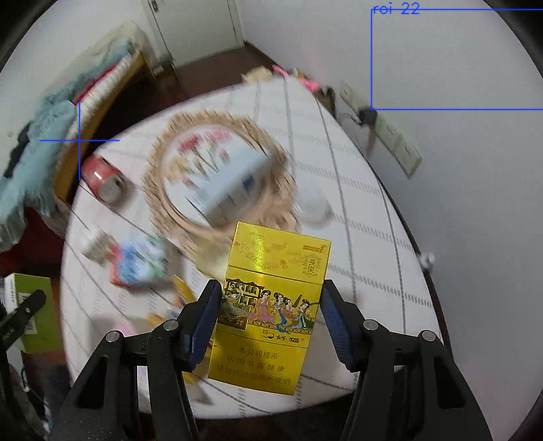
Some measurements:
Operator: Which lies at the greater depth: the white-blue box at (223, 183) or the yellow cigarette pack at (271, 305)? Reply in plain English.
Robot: Probably the white-blue box.
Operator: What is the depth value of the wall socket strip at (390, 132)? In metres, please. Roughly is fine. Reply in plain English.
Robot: Depth: 0.51 m.
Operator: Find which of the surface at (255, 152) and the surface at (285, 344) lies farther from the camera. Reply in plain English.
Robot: I think the surface at (255, 152).
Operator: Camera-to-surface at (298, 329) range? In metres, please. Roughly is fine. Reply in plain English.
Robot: The surface at (298, 329) sits about 0.10 m away.
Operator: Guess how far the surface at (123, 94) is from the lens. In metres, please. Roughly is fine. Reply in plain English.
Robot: It's 1.65 m away.
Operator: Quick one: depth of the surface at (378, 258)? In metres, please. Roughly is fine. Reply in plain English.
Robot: Maybe 0.21 m.
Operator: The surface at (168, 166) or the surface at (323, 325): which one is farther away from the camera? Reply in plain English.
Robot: It's the surface at (168, 166).
